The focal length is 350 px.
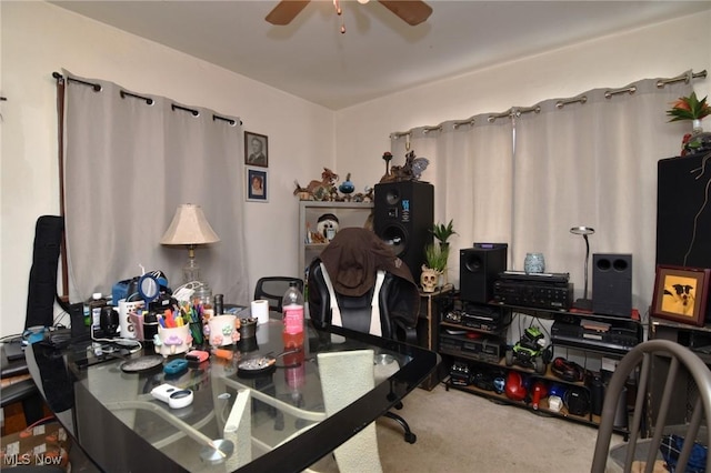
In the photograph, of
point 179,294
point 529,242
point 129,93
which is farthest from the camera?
point 529,242

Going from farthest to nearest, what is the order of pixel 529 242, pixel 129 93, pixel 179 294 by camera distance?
1. pixel 529 242
2. pixel 129 93
3. pixel 179 294

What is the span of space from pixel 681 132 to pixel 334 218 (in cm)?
256

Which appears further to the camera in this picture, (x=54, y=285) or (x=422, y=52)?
(x=422, y=52)

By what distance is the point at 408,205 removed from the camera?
278 cm

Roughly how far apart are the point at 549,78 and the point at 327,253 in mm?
2105

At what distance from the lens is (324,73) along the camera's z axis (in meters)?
2.97

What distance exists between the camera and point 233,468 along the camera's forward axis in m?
0.75

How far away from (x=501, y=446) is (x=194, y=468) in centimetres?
187

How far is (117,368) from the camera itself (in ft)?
4.16

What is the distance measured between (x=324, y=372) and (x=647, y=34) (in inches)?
113

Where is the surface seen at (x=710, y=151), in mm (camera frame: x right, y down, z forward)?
(1803, -432, 1790)

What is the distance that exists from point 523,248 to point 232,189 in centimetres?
232

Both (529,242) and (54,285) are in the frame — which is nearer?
(54,285)

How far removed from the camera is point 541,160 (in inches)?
102

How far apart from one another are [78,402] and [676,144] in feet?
10.4

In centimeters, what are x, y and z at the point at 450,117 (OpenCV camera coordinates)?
(83, -104, 308)

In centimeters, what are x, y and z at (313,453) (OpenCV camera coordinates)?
(-9, 47, 76)

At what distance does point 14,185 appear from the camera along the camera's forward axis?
1.91m

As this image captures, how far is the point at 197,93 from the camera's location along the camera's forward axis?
2.69 metres

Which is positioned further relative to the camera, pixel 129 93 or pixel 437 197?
pixel 437 197

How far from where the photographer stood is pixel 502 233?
9.20ft

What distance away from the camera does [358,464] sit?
4.72 feet
